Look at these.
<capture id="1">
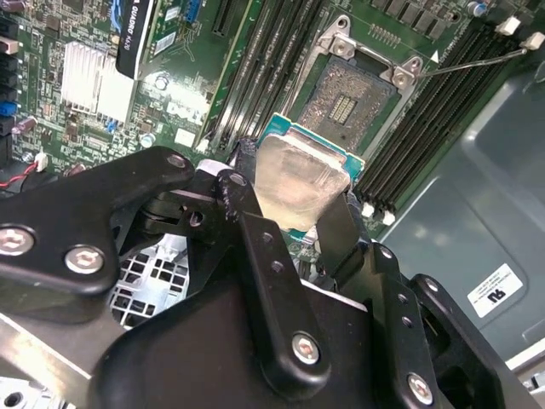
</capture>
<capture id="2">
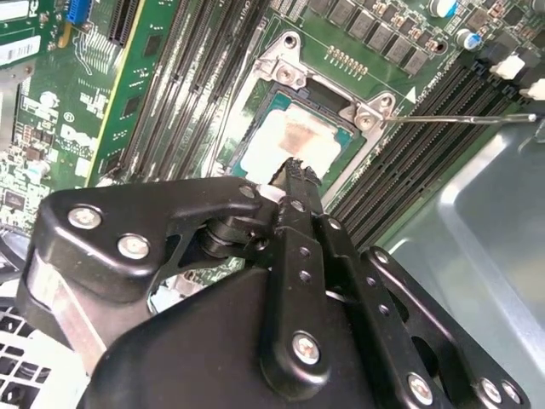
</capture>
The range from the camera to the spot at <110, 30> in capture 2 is 151 millimeters.
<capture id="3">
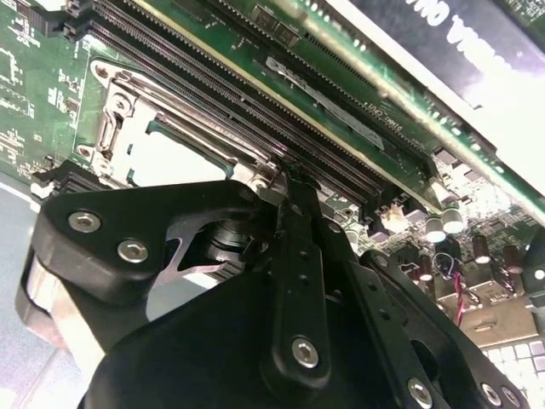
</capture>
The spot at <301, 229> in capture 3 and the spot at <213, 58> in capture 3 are 70 millimeters apart.
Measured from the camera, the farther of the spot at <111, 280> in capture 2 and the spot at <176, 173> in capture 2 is the spot at <176, 173> in capture 2.
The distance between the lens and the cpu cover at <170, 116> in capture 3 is 142 millimeters.
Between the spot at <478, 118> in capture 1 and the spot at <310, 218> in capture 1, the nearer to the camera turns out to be the spot at <310, 218> in capture 1.
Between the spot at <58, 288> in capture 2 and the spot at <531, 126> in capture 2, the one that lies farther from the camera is the spot at <531, 126> in capture 2.
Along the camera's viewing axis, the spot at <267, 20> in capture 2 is 147 millimeters out.
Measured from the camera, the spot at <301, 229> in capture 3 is 109 millimeters away.
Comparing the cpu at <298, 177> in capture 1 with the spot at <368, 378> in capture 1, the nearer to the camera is the spot at <368, 378> in capture 1.
